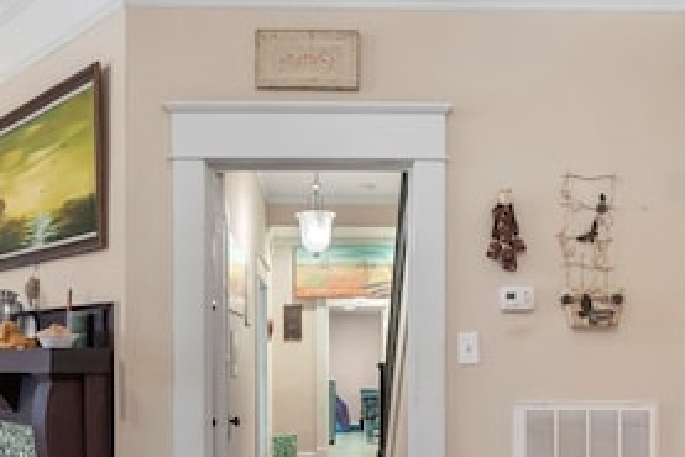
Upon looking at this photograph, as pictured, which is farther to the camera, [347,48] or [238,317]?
[238,317]

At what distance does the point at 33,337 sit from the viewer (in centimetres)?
257

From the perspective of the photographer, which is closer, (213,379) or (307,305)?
(213,379)

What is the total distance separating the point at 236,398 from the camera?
13.1ft

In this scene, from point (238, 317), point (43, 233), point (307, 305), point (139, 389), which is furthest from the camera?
point (307, 305)

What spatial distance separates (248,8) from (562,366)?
178 cm

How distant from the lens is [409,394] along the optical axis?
8.15 ft

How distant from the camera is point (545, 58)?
2.64 meters

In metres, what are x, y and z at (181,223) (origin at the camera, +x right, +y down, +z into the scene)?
(-0.60, 0.00, 2.47)

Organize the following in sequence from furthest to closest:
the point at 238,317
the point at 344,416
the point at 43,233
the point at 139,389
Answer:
the point at 344,416
the point at 238,317
the point at 43,233
the point at 139,389

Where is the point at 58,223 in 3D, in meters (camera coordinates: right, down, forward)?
(-1.18, 0.00, 2.76)

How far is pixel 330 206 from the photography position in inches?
255

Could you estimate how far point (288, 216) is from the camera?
6438 millimetres

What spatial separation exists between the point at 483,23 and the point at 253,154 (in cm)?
100

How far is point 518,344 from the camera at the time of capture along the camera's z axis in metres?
2.46

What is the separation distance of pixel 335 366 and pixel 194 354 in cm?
689

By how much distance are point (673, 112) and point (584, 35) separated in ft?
1.45

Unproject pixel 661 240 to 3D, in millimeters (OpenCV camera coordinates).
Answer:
(1203, 65, 2533)

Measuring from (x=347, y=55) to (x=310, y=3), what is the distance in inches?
9.4

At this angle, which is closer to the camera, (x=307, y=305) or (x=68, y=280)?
(x=68, y=280)

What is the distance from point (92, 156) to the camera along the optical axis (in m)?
2.64

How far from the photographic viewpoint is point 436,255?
248 cm

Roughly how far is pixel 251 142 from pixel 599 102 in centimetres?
132
